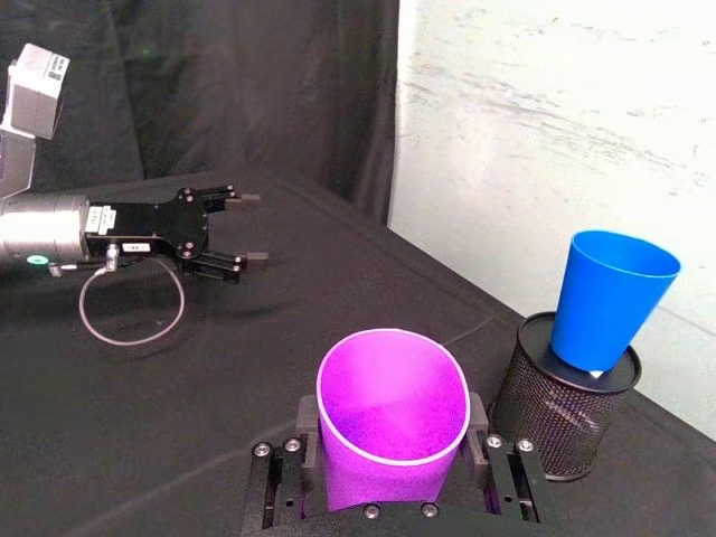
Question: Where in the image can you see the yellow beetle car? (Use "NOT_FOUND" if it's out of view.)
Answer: NOT_FOUND

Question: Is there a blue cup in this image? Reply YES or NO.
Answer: YES

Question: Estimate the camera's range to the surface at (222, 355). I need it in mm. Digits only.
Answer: 420

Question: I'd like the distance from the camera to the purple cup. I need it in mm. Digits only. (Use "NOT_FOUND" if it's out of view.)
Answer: 178

